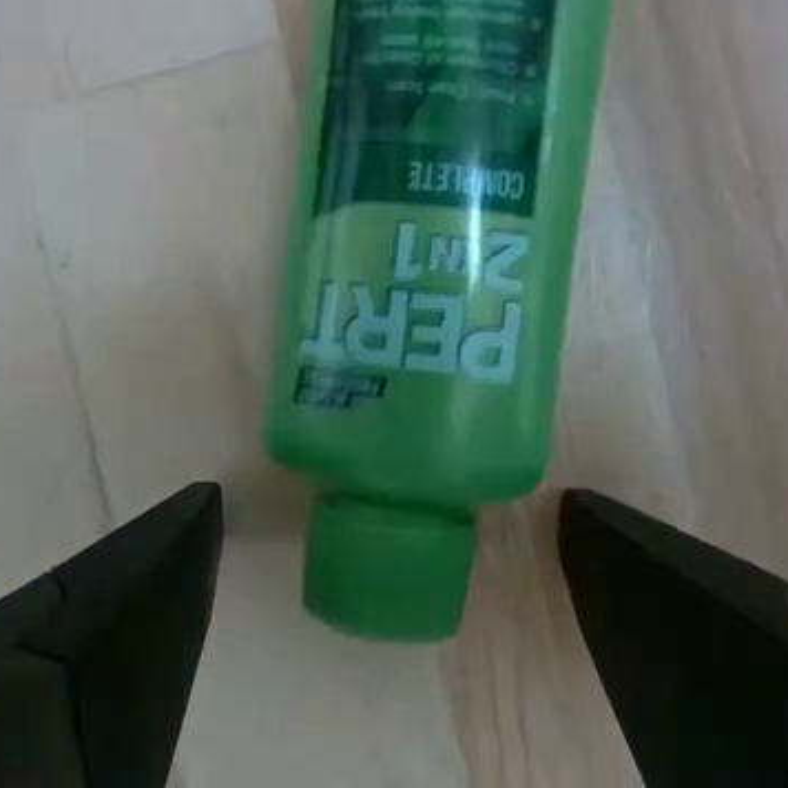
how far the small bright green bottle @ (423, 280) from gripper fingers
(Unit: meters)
Distance is 0.041 m.

